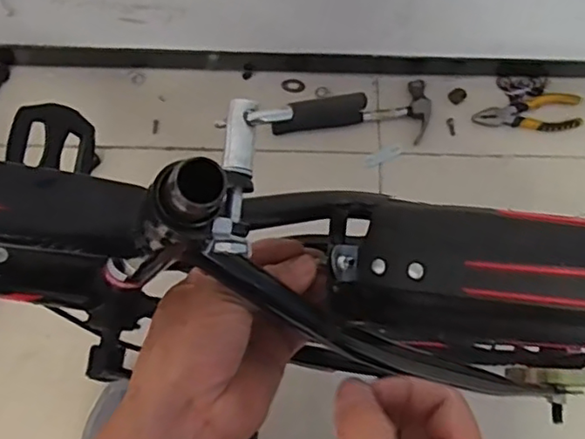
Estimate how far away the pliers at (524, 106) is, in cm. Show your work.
Edges: (471, 119), (582, 119)
True size across the line of sight ≈ 16.0 cm
Size in the image = 582 − 471 = 111 px
Focal length ≈ 610 px
Distance from the camera = focal length × true size / size in the image = 610 × 16.0 / 111 = 87.9 cm
